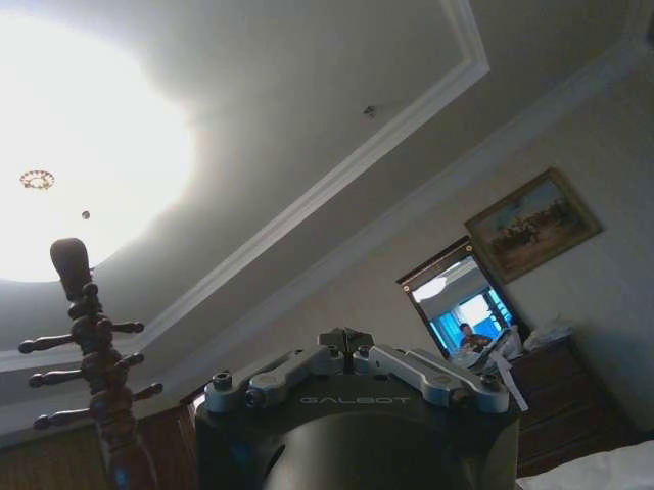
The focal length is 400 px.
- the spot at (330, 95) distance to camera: 228.2 centimetres
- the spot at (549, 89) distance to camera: 314.8 centimetres
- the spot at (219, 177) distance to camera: 246.8 centimetres
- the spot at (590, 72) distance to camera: 309.3 centimetres
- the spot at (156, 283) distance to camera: 326.7 centimetres
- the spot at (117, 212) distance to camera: 230.1 centimetres
